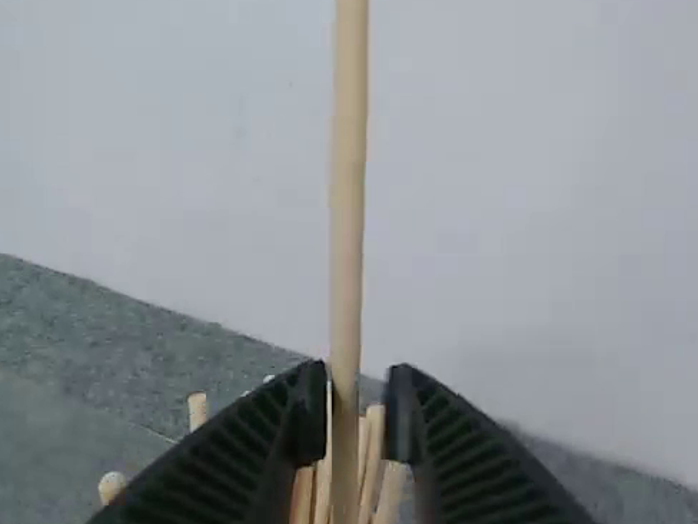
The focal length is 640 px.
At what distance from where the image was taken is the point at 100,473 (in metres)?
0.362

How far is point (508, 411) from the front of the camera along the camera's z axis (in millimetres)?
432

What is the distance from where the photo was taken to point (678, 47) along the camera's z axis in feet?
0.924

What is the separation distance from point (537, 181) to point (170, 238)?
0.246 meters

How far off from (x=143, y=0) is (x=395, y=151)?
0.159m

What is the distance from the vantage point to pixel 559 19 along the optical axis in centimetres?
29.1

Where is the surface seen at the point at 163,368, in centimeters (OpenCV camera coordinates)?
(-12.0, 6.9, 42.8)

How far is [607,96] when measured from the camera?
0.993 ft

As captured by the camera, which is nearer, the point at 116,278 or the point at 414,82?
the point at 414,82

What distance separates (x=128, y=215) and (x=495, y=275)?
0.817ft

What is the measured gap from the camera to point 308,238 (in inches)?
16.07

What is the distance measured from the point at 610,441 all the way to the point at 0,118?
1.484 ft

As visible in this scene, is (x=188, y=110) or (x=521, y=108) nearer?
(x=521, y=108)

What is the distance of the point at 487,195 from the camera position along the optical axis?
352 millimetres

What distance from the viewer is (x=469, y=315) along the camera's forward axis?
0.401 meters

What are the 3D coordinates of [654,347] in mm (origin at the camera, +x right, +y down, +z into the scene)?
(178, 50, 370)

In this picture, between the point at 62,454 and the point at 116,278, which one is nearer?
the point at 62,454
